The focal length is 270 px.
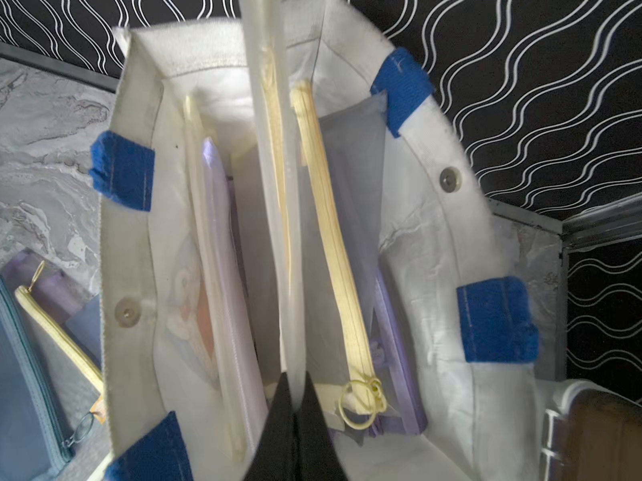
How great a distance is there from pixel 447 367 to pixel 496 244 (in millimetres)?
74

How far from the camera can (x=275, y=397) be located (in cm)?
8.0

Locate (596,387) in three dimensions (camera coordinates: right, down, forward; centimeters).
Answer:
(21.4, 10.7, 23.3)

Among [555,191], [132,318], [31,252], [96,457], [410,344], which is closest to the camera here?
[132,318]

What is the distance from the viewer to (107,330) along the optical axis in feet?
0.422

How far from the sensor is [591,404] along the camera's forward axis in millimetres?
223

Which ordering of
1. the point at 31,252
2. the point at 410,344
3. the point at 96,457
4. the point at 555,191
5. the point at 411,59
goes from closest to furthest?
the point at 411,59 < the point at 410,344 < the point at 96,457 < the point at 31,252 < the point at 555,191

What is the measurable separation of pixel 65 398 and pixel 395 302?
1.250 ft

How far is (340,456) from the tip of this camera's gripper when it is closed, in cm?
10.4

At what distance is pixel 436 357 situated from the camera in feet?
0.592

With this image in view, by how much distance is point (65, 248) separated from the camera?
324 mm

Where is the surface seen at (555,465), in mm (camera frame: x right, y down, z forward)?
(168, 152, 214)

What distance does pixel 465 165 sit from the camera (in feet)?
0.531

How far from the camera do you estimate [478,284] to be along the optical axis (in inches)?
6.17

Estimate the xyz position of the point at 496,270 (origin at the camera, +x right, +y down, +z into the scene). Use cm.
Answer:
(9.0, 1.4, 14.9)

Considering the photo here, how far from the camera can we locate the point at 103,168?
128mm

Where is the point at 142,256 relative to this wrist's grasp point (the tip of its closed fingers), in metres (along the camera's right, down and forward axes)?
(-0.097, -0.041, 0.054)

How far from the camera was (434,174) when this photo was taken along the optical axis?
0.182 metres

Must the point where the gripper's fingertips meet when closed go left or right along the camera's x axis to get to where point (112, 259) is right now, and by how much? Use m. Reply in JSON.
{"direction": "left", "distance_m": 0.102}

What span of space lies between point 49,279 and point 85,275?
43mm

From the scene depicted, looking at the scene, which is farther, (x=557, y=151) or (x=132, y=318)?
(x=557, y=151)

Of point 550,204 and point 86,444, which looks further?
point 550,204

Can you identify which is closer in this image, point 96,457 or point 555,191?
point 96,457

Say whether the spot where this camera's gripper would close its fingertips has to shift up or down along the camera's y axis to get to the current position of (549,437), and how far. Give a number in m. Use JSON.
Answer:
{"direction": "down", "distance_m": 0.089}

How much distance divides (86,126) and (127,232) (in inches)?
14.26

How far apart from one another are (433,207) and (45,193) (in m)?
0.479

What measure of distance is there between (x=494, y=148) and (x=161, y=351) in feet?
1.348
